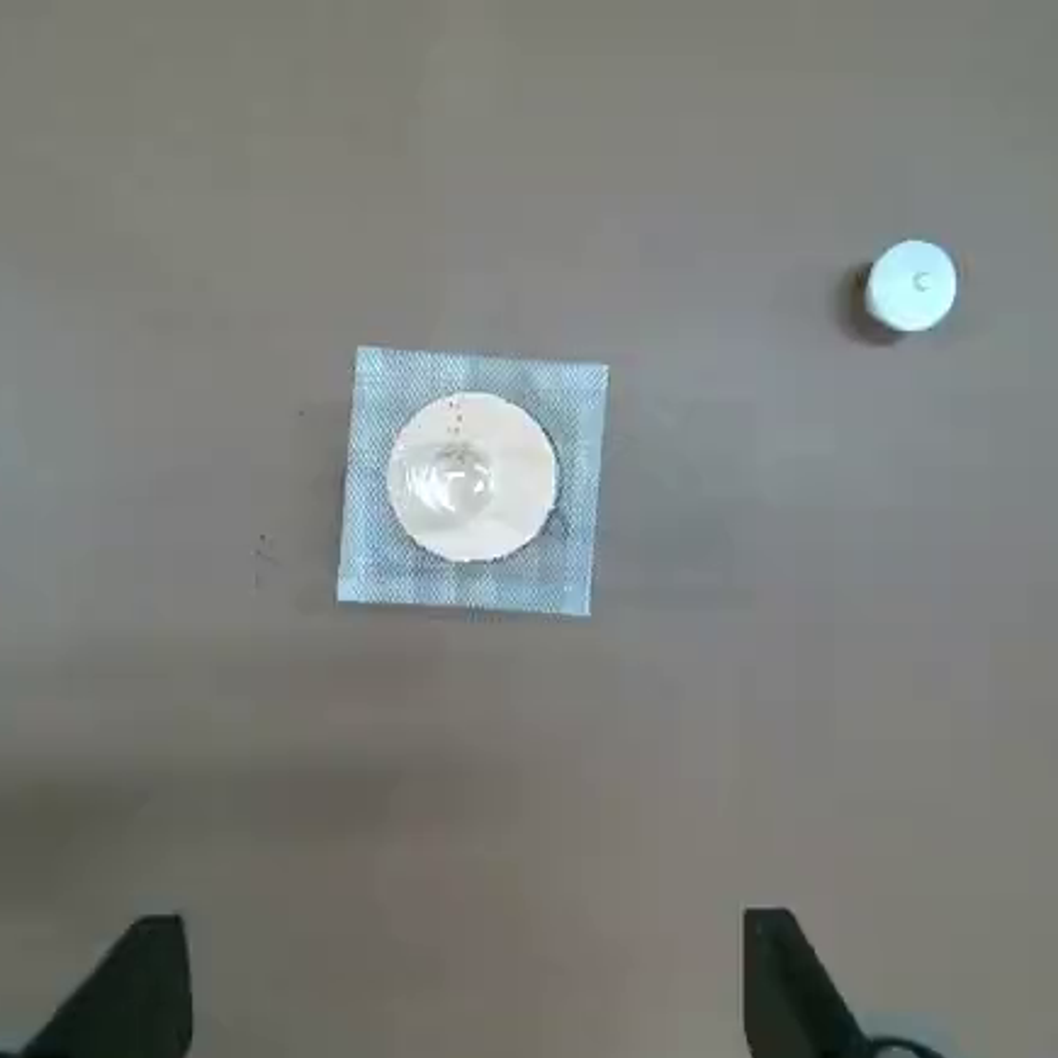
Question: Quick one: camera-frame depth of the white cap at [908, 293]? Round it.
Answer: The white cap at [908, 293] has a depth from the camera of 55 cm.

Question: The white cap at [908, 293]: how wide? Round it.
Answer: The white cap at [908, 293] is approximately 5 cm in width.

